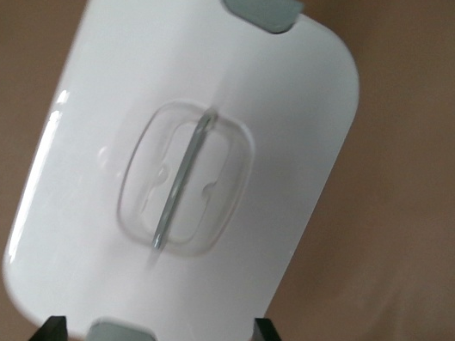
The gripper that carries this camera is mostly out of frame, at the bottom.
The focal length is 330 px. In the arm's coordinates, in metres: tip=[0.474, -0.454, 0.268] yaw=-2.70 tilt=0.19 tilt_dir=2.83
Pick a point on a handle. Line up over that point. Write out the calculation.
Handle: pixel (181, 179)
Going straight down, the gripper lands at: (149, 241)
Gap right in the image ≈ 0.029 m
Gap up in the image ≈ 0.053 m
Image right, in the arm's axes = (cos(yaw), sin(yaw)) = (cos(-2.70), sin(-2.70)) = (-0.904, -0.427)
Image up, in the arm's axes = (-sin(yaw), cos(yaw)) = (0.427, -0.904)
Move = gap right × image right + gap up × image up = 0.029 × (-0.904, -0.427) + 0.053 × (0.427, -0.904) = (-0.004, -0.060) m
Goal = tip + move = (0.474, -0.454) + (-0.004, -0.060) = (0.470, -0.514) m
Length of the move = √((-0.004)² + (-0.060)²) = 0.060 m
Already lined up (within 0.02 m)? 0.060 ≥ 0.02, so no
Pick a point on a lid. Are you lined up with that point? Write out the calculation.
Lid: pixel (265, 95)
Going straight down, the gripper lands at: (149, 241)
Gap right in the image ≈ 0.100 m
Gap up in the image ≈ 0.121 m
Image right, in the arm's axes = (cos(yaw), sin(yaw)) = (cos(-2.70), sin(-2.70)) = (-0.904, -0.427)
Image up, in the arm's axes = (-sin(yaw), cos(yaw)) = (0.427, -0.904)
Move = gap right × image right + gap up × image up = 0.100 × (-0.904, -0.427) + 0.121 × (0.427, -0.904) = (-0.039, -0.152) m
Goal = tip + move = (0.474, -0.454) + (-0.039, -0.152) = (0.435, -0.606) m
Length of the move = √((-0.039)² + (-0.152)²) = 0.157 m
Lined up (within 0.02 m)? 0.157 ≥ 0.02, so no
